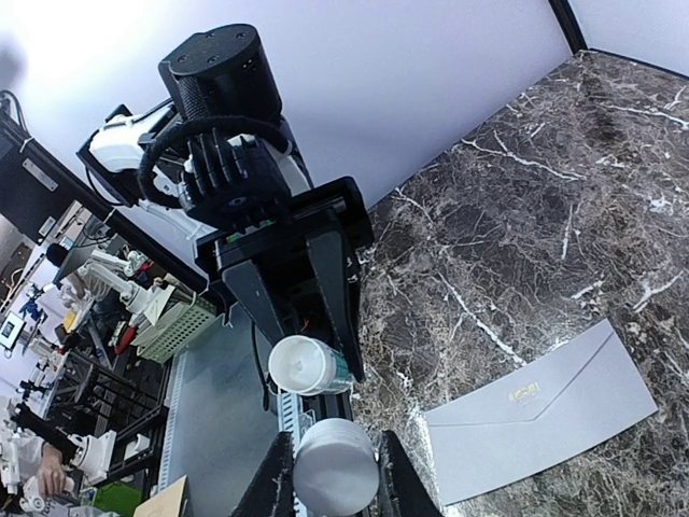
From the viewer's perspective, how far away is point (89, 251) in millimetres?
990

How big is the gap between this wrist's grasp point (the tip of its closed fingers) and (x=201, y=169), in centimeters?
9.8

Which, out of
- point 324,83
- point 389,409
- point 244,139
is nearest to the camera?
point 244,139

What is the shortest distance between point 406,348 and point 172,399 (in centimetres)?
62.2

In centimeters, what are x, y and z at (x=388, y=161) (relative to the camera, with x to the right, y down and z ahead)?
(10.7, -19.6, 71.3)

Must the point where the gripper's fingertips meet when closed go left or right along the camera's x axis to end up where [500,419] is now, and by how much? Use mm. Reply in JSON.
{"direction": "right", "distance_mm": 162}

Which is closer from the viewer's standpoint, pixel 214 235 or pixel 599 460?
pixel 214 235

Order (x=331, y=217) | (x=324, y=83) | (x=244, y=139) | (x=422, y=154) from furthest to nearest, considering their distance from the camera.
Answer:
(x=422, y=154) > (x=324, y=83) > (x=331, y=217) > (x=244, y=139)

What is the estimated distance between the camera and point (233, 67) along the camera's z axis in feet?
0.587

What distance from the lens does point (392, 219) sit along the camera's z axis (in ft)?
2.121

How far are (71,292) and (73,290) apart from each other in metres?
0.050

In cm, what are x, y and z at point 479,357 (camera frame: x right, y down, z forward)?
(16.0, 10.8, 37.7)

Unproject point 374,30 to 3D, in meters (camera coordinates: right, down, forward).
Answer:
(0.071, -0.406, 0.569)

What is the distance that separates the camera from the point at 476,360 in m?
0.377

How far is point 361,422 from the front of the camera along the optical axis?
42.5 cm

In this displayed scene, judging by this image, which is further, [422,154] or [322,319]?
[422,154]

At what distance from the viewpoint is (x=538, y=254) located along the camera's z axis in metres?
0.399

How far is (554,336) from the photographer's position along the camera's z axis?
1.076 ft

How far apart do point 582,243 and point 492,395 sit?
20.3 centimetres

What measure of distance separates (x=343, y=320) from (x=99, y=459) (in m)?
1.012

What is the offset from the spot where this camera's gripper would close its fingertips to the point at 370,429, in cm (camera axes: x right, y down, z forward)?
(4.3, 15.1, 31.5)

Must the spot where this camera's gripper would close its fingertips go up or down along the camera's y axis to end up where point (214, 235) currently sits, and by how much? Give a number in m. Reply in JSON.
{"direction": "up", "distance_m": 0.066}

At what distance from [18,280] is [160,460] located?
12.054ft

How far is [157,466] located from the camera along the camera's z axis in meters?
0.655

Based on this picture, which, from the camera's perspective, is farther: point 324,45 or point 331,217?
point 324,45

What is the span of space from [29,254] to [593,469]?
16.692ft

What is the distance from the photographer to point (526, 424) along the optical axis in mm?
292
